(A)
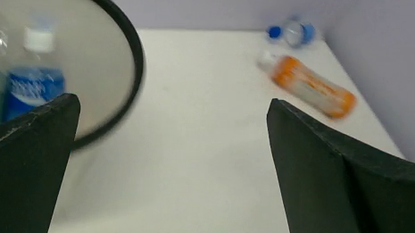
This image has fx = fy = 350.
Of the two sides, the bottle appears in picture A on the left.
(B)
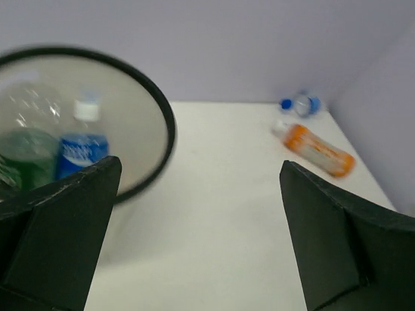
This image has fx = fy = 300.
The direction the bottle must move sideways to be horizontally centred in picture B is right.
